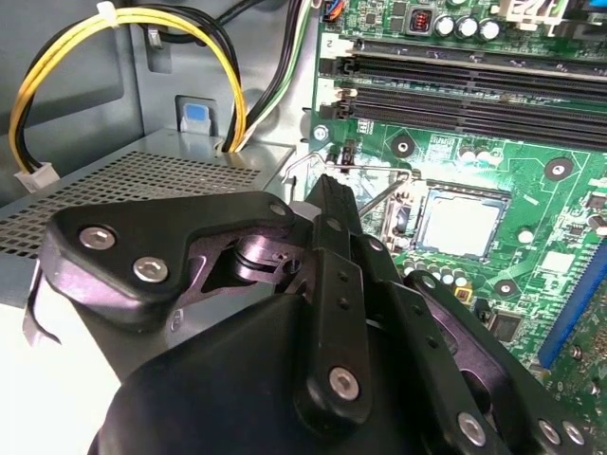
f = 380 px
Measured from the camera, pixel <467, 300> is 221 millimeters away.
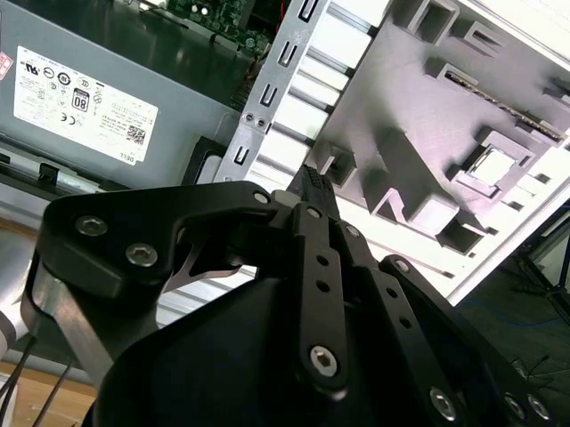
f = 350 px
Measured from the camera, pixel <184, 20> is 307 millimeters away.
